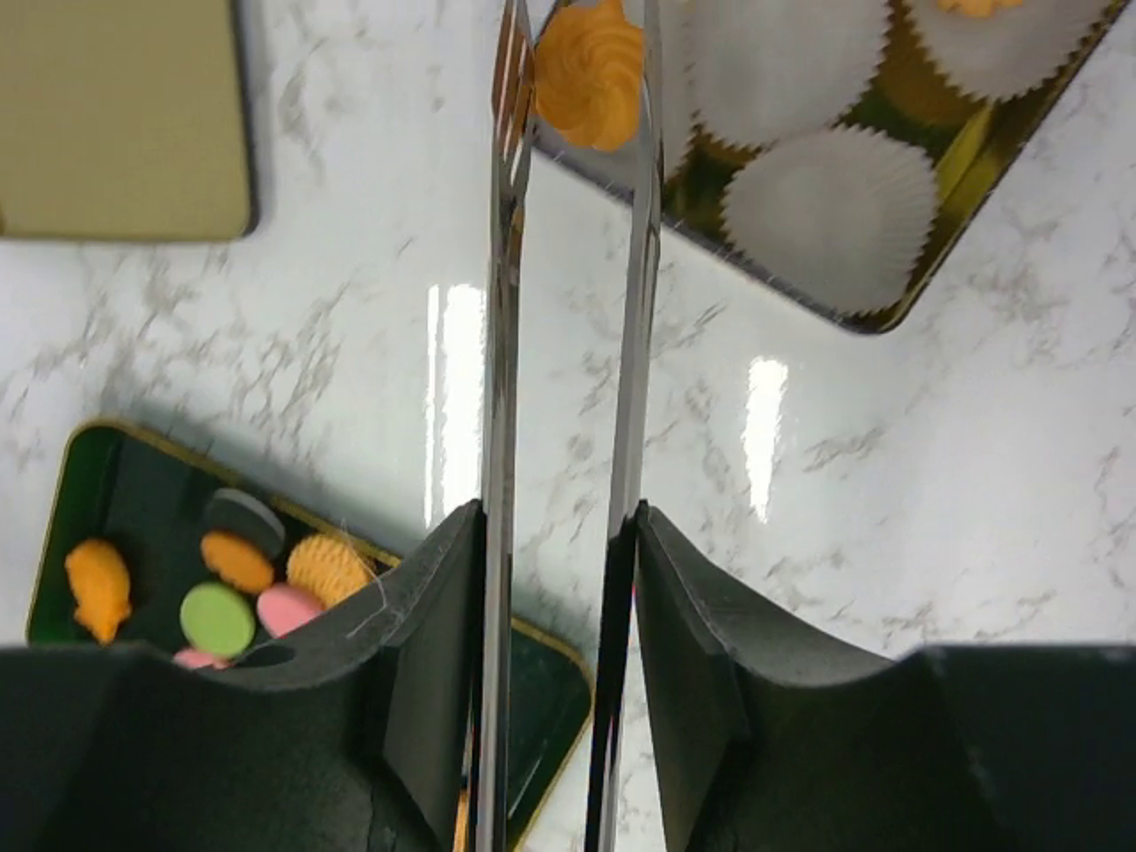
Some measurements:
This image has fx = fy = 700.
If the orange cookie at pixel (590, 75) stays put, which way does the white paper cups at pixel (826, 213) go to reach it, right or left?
left
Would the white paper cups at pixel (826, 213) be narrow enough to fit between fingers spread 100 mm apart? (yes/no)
Yes.
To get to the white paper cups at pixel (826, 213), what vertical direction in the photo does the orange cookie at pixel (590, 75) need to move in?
down
